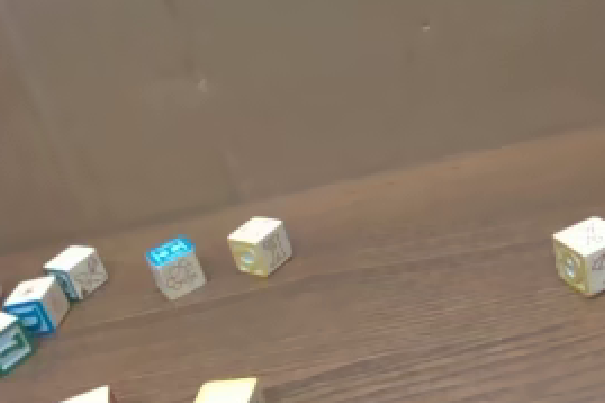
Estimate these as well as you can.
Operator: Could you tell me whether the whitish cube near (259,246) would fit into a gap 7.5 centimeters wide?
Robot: yes
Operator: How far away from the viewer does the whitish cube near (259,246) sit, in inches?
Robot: about 20.1 inches
